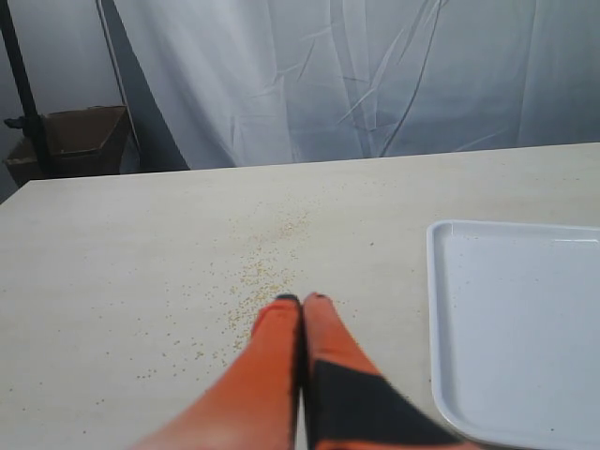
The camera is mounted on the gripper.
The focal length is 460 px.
3D dist the surface at <315, 101> to the surface at <341, 149> (cm)	10.5
the surface at <125, 63> minus the surface at <506, 197> depth (cm)	34.0
the surface at <315, 101> vs the surface at <548, 212> depth delta (cm)	30.1
the surface at <341, 149> camera distance (cm)	87.6
the surface at <296, 187> vs the surface at <196, 369> nearer camera	surface at <196, 369>
